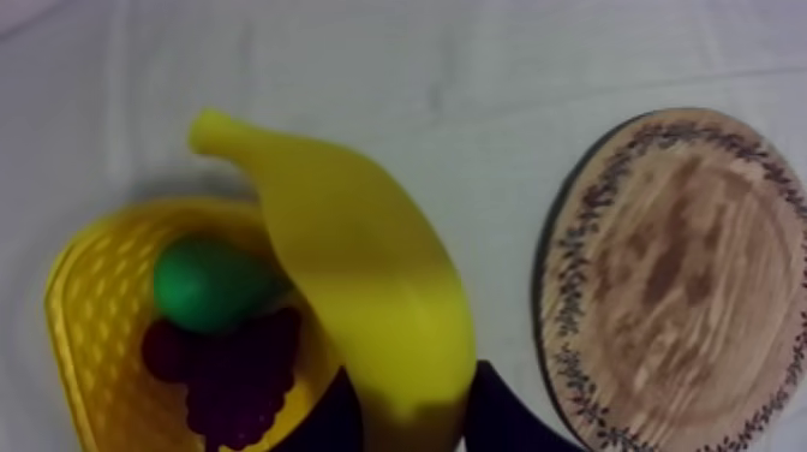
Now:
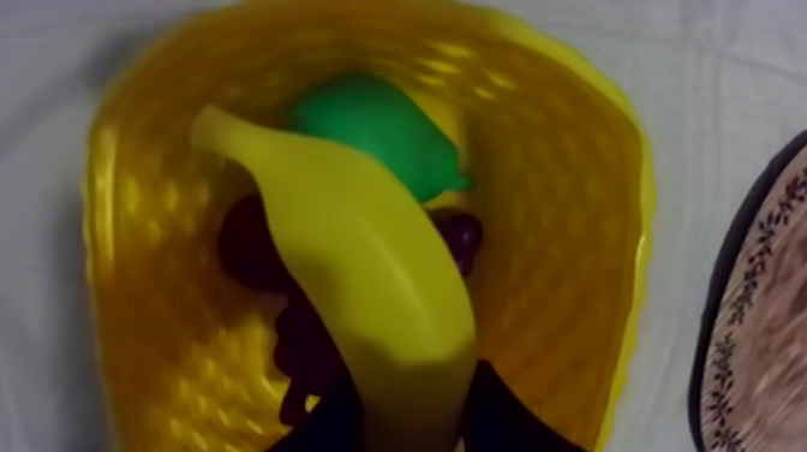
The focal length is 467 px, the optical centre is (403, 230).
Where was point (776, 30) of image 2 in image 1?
[557, 63]
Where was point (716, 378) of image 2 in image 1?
[571, 384]
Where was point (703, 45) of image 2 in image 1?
[475, 112]
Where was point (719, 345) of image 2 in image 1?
[561, 356]
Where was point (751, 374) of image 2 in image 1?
[618, 373]
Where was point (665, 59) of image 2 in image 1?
[440, 139]
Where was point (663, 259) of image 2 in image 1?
[483, 298]
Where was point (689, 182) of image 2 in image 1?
[490, 229]
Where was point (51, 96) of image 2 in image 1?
[45, 274]
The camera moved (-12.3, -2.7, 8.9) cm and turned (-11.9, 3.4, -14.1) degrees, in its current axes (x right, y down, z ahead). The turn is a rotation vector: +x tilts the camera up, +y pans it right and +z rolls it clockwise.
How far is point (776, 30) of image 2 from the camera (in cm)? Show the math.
Match in image 1: (557, 63)
Lens distortion: too large to triangulate
Depth ≈ 22.5 cm
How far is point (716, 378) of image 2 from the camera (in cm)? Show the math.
Match in image 1: (571, 384)
Lens distortion: too large to triangulate
Depth ≈ 23.9 cm
